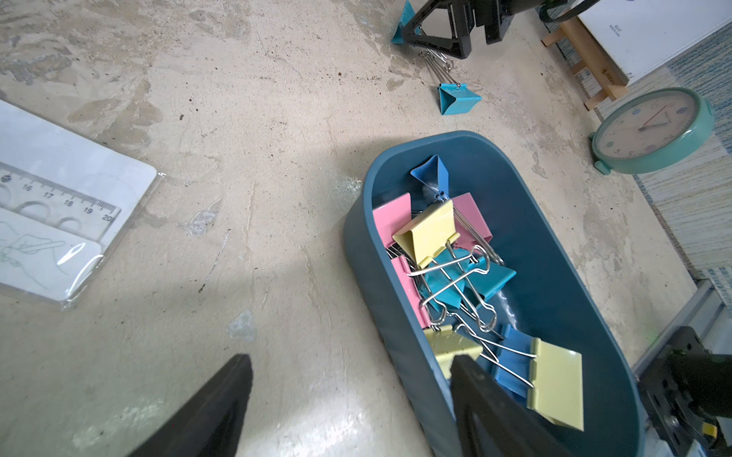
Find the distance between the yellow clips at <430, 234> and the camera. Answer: 19.5 centimetres
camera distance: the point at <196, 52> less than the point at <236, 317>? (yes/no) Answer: no
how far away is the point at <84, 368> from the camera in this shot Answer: 12.4 centimetres
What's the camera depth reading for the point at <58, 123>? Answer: 15.2 centimetres
